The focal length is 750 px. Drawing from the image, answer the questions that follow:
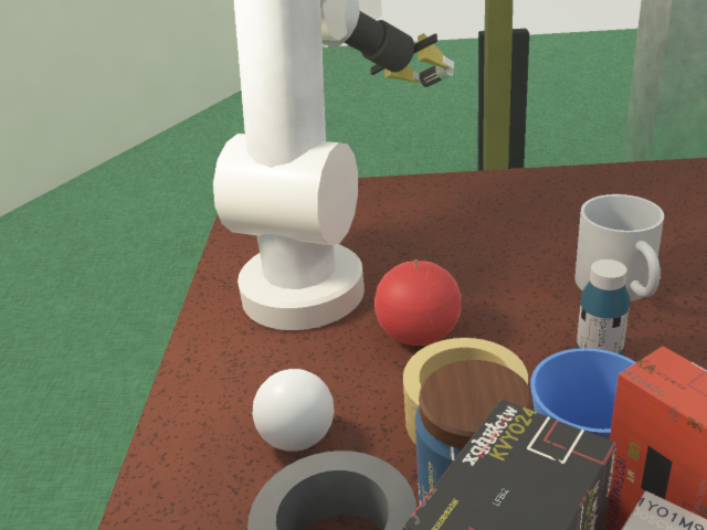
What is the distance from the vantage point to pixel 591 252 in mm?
748

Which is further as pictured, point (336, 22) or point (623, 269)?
point (336, 22)

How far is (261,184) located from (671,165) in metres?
0.620

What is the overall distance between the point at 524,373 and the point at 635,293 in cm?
20.6

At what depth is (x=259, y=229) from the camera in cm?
73.1

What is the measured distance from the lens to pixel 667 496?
1.232 ft

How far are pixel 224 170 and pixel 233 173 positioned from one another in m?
0.010

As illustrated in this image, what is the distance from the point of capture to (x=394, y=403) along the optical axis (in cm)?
65.9

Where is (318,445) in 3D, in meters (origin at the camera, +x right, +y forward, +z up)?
(-0.029, 0.624, -0.150)

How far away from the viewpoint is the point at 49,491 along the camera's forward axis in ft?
5.866

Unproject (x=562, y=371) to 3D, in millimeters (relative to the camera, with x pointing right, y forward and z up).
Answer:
(163, 573, -83)

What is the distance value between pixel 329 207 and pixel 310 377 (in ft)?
0.591

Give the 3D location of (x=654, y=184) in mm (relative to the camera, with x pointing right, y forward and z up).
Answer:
(400, 973, 107)

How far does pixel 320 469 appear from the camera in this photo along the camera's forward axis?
537mm

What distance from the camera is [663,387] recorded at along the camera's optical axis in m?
0.363

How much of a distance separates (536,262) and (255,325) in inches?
12.58

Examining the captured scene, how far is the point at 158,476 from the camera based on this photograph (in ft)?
2.006

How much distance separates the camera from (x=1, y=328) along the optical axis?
2.387 meters

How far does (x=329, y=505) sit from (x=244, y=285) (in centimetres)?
29.0
